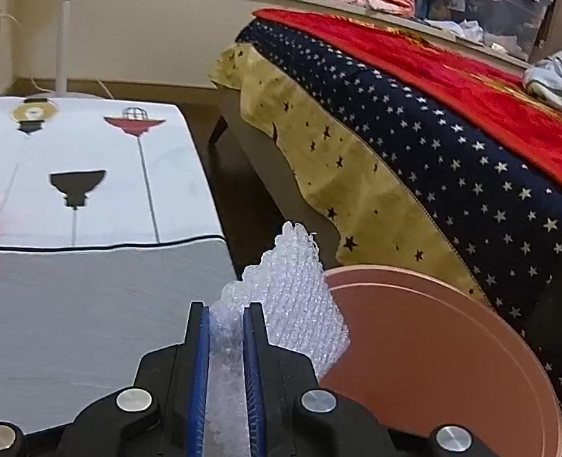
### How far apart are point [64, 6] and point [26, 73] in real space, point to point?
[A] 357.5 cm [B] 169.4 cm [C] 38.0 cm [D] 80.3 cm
[C]

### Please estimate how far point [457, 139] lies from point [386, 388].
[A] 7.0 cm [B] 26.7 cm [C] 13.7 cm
[B]

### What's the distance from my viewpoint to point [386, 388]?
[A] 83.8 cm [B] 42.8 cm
[B]

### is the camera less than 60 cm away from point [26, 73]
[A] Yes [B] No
[B]

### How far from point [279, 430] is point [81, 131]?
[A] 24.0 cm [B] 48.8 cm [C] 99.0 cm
[B]

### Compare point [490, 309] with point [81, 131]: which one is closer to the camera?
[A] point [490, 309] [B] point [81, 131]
[A]

